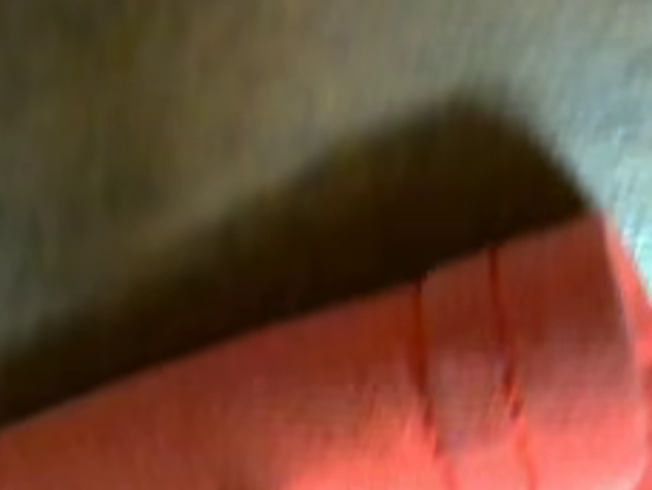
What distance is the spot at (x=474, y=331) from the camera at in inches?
3.1 in.
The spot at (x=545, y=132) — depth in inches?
3.0 in.
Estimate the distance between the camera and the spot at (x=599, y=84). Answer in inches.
2.9 in.
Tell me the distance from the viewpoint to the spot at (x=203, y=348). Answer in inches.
3.3 in.
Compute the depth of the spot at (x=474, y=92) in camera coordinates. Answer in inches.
2.9 in.
